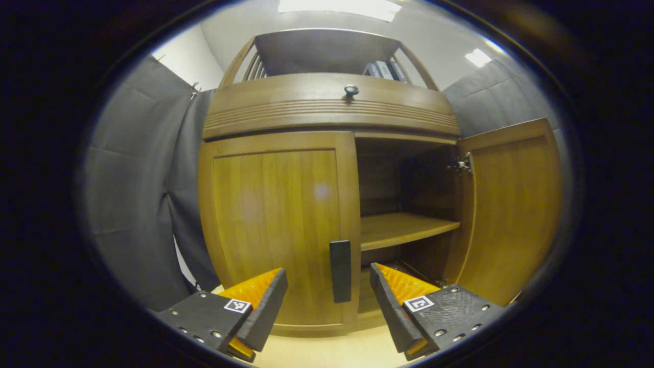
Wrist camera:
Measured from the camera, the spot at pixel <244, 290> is 8 cm away.
